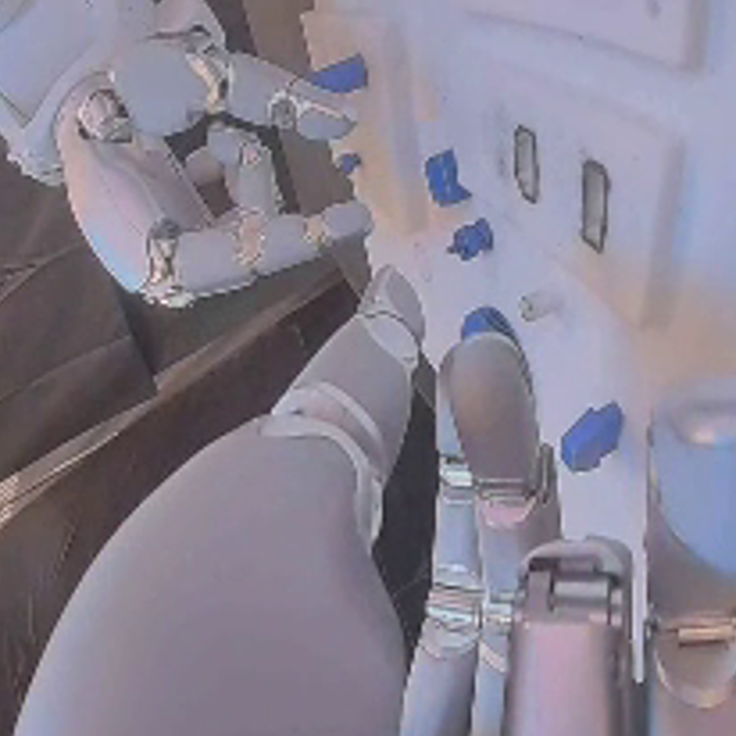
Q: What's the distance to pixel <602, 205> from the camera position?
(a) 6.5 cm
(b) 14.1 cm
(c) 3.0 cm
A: b
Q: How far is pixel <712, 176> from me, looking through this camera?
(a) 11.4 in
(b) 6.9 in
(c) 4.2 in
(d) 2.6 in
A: c
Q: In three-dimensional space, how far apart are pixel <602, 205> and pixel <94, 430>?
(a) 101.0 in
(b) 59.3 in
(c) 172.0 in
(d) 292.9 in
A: b
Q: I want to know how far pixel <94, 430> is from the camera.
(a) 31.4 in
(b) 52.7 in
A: b
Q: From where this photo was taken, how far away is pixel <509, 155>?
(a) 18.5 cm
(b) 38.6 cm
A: a
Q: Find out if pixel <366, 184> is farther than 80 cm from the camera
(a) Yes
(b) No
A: b
